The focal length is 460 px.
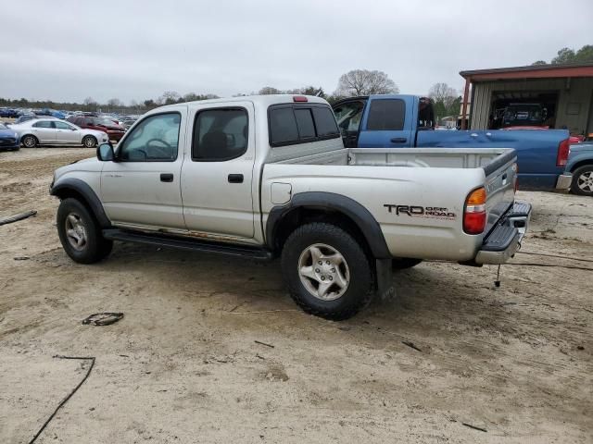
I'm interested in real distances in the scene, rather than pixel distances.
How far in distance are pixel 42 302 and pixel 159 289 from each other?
3.58ft

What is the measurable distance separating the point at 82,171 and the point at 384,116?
16.0 ft

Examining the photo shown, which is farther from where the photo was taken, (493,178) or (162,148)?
(162,148)

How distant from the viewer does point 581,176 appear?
925cm

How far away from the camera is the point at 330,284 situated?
3828 millimetres

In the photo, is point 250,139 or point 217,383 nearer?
point 217,383

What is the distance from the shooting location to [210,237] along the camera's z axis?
452 cm

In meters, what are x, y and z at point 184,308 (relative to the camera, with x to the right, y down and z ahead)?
(-1.03, 0.80, 4.27)

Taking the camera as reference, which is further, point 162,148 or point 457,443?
point 162,148

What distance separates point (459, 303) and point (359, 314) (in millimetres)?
976

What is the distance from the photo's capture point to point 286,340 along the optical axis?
363 centimetres

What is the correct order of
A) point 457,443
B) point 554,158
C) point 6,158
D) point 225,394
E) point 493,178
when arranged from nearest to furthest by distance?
1. point 457,443
2. point 225,394
3. point 493,178
4. point 554,158
5. point 6,158

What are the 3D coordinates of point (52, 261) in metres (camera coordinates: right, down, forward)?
(-3.04, 0.49, 5.77)

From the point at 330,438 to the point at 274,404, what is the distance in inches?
17.8

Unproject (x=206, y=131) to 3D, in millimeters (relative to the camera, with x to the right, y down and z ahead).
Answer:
(-864, -864, 4426)

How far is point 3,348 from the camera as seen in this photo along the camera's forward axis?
11.9 ft

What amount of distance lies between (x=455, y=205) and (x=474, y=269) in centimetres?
225

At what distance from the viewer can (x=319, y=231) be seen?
373 cm

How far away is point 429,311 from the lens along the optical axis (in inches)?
163

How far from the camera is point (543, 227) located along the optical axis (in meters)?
7.04

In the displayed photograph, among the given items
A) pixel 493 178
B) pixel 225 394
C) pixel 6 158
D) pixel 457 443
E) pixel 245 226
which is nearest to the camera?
pixel 457 443

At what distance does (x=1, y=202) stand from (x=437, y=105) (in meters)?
47.2

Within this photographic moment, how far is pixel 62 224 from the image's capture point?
5.60m
